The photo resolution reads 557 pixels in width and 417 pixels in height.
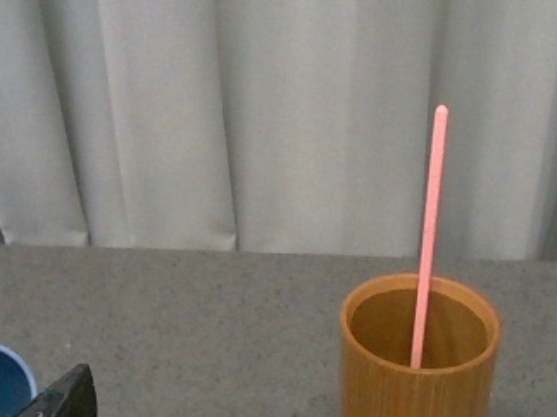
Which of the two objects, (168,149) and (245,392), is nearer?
(245,392)

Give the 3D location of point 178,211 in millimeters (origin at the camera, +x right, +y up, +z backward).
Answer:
(-90, -3, -627)

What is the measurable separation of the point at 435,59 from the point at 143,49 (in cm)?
23.9

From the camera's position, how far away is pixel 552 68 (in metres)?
0.539

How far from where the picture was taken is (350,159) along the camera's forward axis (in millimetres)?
585

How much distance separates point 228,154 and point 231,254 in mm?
93

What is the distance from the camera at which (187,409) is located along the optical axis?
18.62 inches

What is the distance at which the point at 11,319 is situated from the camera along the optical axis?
564 mm

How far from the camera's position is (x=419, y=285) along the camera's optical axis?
1.227ft

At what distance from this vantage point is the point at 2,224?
2.136 ft

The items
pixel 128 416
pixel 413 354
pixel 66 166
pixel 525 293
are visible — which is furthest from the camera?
pixel 66 166

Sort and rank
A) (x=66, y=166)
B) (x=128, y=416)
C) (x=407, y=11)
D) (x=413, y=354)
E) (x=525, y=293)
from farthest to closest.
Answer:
(x=66, y=166), (x=525, y=293), (x=407, y=11), (x=128, y=416), (x=413, y=354)

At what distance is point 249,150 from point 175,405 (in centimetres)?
24.1

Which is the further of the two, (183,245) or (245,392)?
(183,245)

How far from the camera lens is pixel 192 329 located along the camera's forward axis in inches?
21.52

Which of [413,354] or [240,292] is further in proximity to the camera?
[240,292]

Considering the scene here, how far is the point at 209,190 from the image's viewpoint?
61.7 cm

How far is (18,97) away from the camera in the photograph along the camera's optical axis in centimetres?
57.7

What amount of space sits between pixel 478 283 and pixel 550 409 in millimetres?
150

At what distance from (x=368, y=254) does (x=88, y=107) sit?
28.1 cm

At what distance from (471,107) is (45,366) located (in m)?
0.405

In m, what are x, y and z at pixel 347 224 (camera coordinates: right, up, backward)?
(0.062, -0.015, -0.619)

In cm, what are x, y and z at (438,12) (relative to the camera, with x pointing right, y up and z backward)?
(13.1, 16.0, -55.9)
